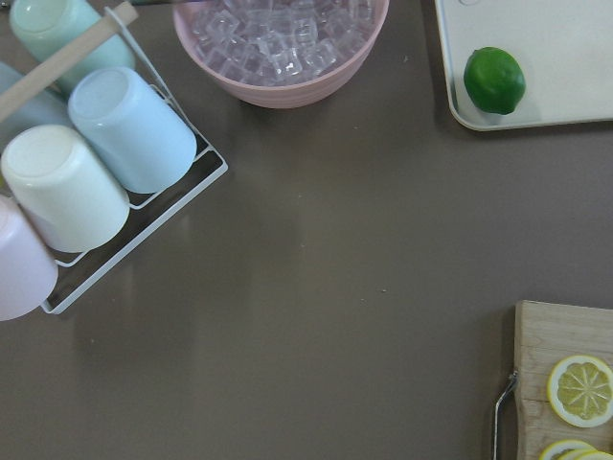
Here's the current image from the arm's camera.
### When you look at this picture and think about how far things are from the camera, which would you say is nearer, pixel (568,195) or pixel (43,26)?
pixel (43,26)

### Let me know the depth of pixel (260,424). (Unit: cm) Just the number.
41.0

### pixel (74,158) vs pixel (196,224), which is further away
pixel (196,224)

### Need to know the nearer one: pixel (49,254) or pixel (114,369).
pixel (49,254)

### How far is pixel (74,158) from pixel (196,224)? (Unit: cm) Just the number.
16.2

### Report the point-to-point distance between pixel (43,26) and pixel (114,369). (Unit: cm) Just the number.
30.7

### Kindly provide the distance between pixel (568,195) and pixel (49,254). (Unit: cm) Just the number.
47.9

